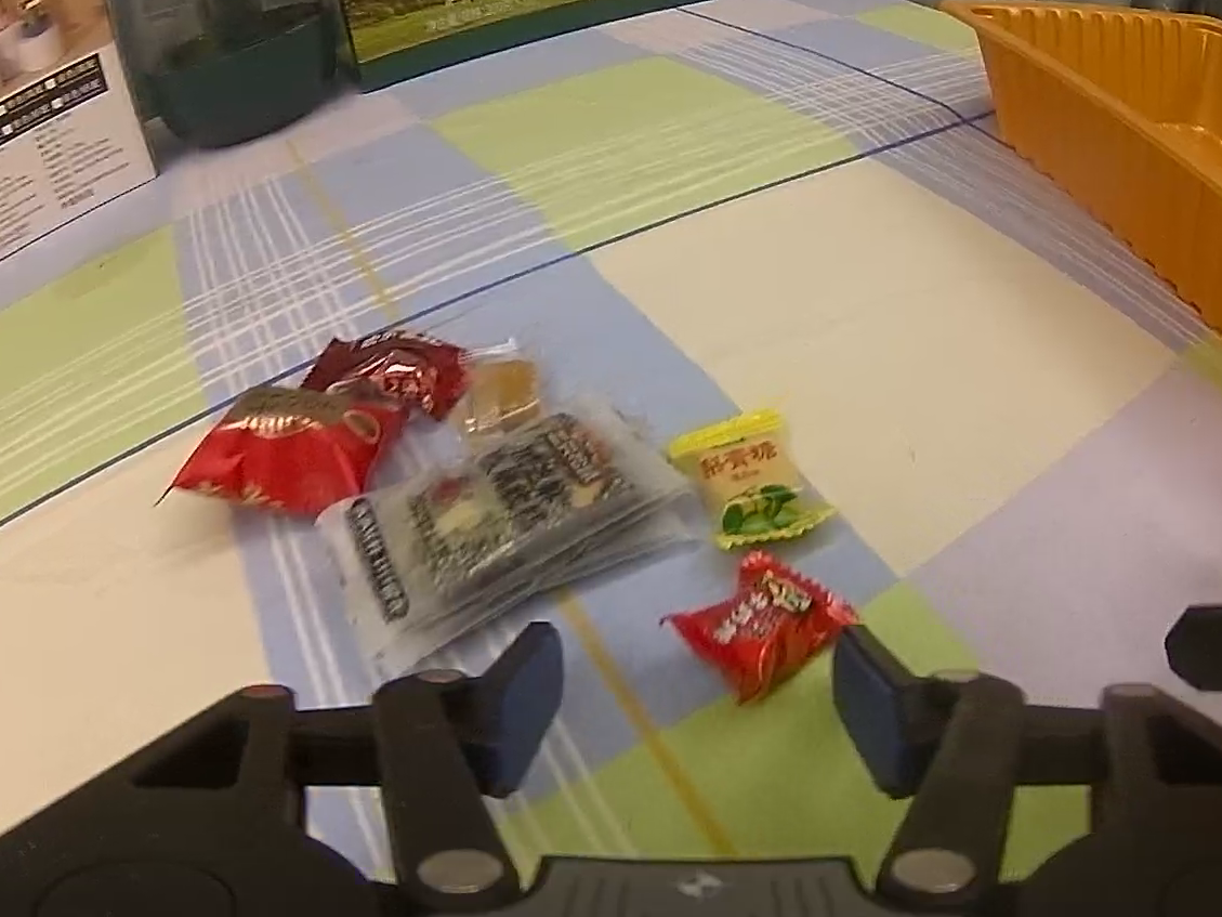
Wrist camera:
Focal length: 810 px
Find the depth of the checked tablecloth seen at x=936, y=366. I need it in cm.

24.5 cm.

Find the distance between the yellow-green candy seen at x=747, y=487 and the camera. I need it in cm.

19.9 cm.

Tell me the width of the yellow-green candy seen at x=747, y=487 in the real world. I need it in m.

0.026 m.

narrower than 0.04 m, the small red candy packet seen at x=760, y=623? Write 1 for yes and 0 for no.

1

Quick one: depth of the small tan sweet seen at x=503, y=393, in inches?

8.9 in.

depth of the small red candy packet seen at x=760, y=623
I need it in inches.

6.4 in.

